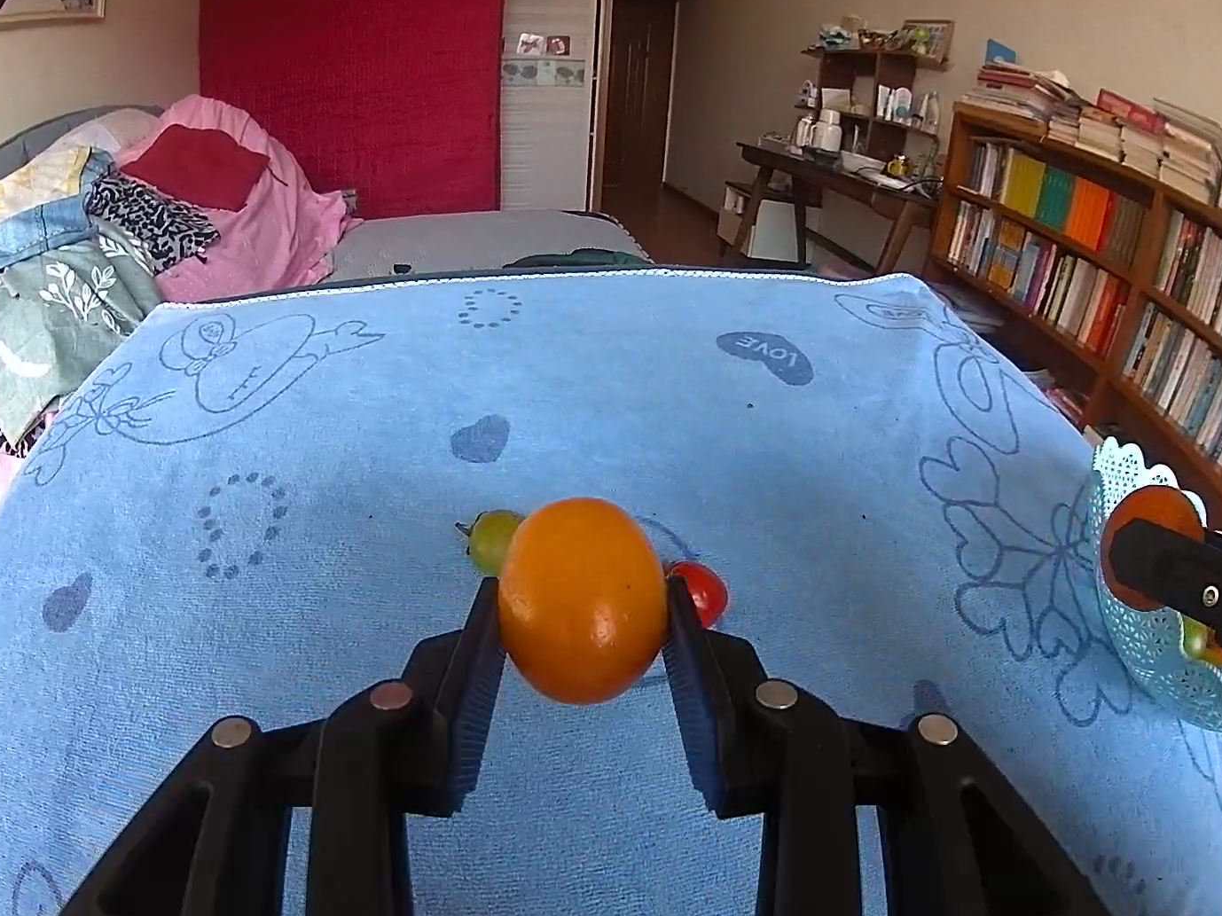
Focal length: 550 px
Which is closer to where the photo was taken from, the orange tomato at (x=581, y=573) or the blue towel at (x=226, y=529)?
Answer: It looks like the orange tomato is nearer.
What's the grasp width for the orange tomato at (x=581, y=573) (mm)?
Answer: Somewhere near 33 mm.
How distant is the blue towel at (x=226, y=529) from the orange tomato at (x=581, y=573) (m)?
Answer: ~0.199 m
